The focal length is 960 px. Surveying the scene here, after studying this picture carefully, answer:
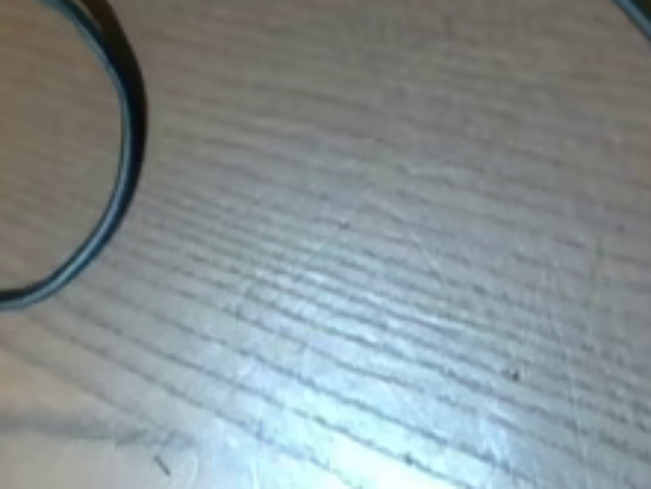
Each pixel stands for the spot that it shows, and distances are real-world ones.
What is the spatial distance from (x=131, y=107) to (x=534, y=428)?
0.120 meters

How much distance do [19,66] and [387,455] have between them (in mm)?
137

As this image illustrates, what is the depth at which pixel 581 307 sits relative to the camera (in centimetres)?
21.0

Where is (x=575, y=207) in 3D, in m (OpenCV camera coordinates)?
(0.049, -0.007, 0.207)

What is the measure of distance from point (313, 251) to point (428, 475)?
5.9 centimetres

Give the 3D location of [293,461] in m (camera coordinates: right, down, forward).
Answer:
(-0.009, 0.054, 0.239)

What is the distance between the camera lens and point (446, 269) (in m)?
0.218

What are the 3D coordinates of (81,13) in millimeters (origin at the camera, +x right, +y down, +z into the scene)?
(-60, -57, 231)

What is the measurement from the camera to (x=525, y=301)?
213 mm

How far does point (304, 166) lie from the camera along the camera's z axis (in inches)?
8.83

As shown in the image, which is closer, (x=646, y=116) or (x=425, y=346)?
(x=646, y=116)

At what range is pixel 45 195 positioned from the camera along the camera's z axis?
0.821 feet

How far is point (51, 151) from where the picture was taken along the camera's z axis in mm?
247

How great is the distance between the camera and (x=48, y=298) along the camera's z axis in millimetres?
256

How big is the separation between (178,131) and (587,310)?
0.102m

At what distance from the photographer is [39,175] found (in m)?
0.249

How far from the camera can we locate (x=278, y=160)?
22.6 centimetres
